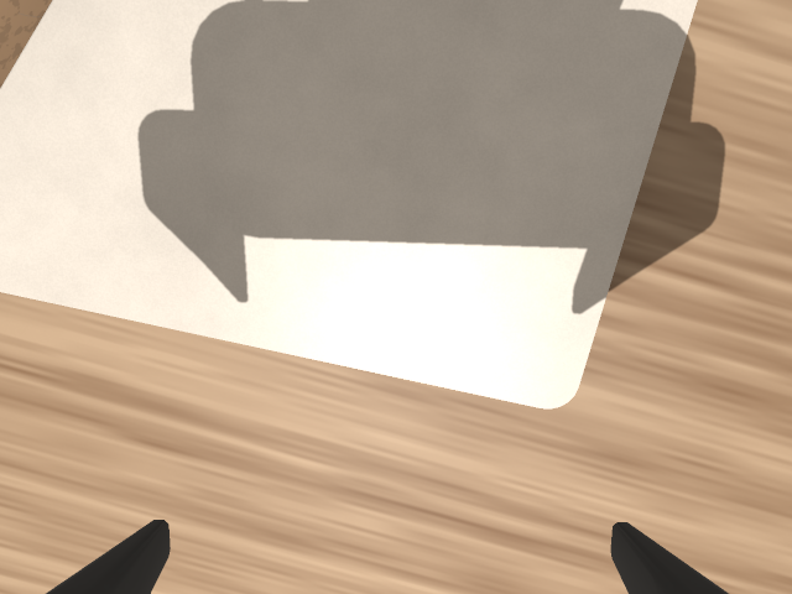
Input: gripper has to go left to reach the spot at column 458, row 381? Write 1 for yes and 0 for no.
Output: 0
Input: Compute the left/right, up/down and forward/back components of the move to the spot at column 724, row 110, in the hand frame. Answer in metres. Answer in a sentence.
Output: In gripper coordinates, the offset from the fingertips to the spot at column 724, row 110 is 0.106 metres to the right, 0.099 metres up and 0.082 metres forward.
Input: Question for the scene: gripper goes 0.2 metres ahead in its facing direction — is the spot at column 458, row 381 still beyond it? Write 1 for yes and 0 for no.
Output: 0
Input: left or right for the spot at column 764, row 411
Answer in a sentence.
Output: For alignment with the spot at column 764, row 411, the direction of travel is right.
